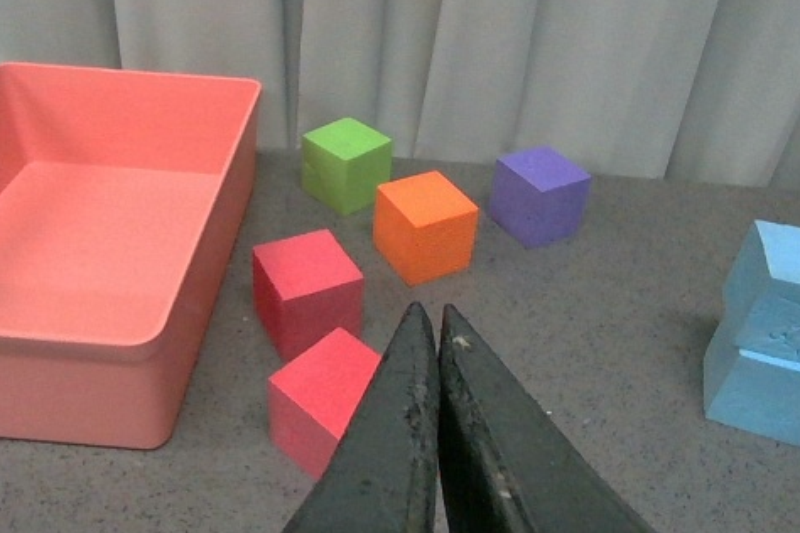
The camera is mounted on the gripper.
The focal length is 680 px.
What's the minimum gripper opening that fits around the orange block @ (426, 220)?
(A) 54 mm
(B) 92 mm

(B)

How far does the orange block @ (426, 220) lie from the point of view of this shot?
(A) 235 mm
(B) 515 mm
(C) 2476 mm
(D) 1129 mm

(B)

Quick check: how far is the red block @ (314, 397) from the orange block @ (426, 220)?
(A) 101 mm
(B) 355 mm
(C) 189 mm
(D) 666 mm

(C)

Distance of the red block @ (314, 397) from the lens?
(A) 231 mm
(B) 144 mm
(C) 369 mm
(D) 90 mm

(C)

